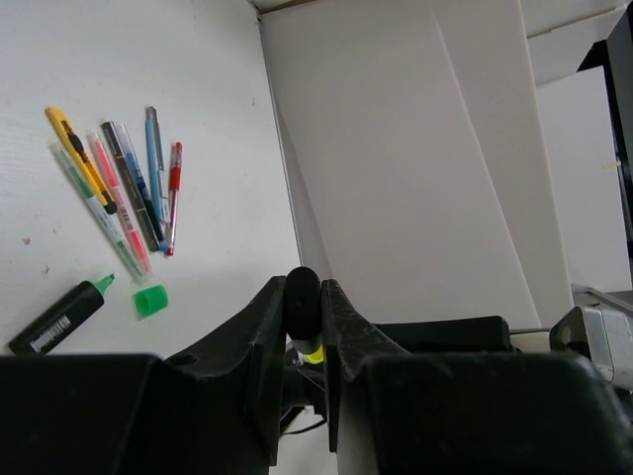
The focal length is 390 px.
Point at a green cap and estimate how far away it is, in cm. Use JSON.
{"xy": [150, 301], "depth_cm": 39.4}
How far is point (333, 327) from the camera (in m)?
0.095
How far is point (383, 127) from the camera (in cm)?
87.6
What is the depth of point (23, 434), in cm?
3.1
